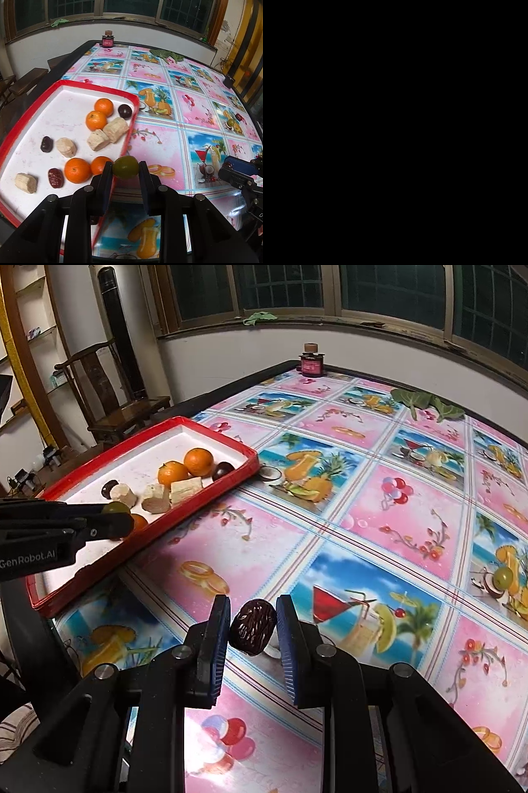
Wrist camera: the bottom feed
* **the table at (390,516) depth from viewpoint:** 24.2 cm
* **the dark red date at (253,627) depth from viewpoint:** 11.1 cm
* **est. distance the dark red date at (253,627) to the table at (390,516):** 20.5 cm
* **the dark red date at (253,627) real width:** 2.0 cm
